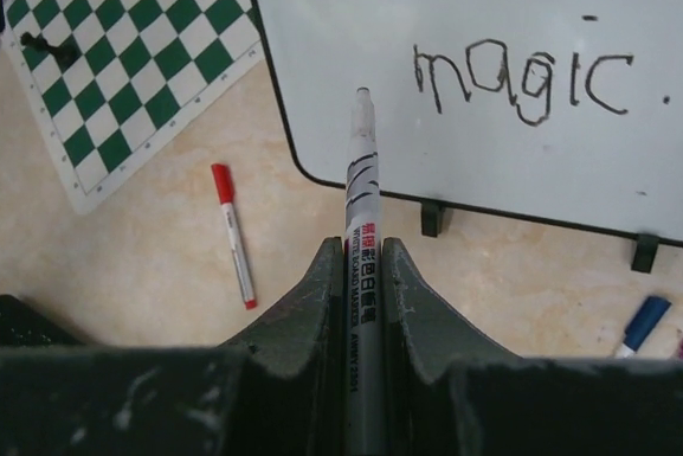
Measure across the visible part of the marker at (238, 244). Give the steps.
True size: about 13.7 cm
Opposite edges: (219, 164), (253, 307)
Size in the image = sqrt((253 - 219)^2 + (307 - 164)^2) = 147 px
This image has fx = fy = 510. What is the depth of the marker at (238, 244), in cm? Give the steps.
Distance = focal length * true size / size in the image = 510 * 13.7 / 147 = 47.5 cm
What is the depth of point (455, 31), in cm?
30.8
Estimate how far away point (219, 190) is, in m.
0.480
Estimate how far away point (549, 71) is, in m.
0.300
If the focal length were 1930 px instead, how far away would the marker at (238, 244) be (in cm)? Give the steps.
Distance = focal length * true size / size in the image = 1930 * 13.7 / 147 = 179.9 cm
